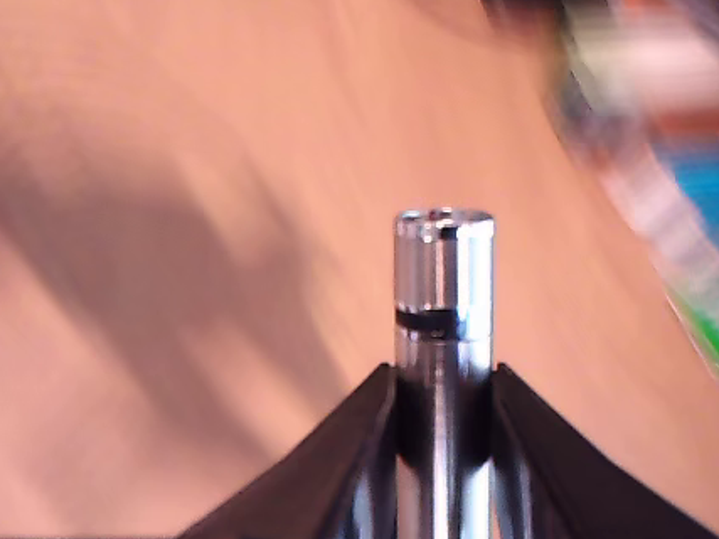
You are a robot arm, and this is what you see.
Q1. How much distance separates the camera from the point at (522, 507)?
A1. 10.1 centimeters

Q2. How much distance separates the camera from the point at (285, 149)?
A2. 50.1 centimeters

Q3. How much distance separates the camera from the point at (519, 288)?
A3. 47.0 centimeters

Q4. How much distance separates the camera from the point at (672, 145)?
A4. 49.3 centimeters

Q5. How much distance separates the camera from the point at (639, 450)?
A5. 42.1 centimeters

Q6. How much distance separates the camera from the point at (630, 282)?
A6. 48.6 centimeters

